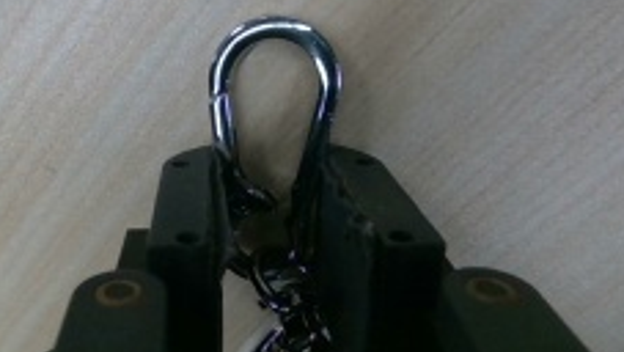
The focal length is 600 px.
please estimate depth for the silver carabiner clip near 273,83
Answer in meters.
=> 0.10 m
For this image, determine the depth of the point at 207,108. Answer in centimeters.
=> 10 cm
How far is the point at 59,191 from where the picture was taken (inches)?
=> 4 in
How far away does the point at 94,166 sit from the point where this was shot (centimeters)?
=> 11 cm
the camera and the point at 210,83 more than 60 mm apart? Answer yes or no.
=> Yes
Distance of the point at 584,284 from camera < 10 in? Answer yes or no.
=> Yes
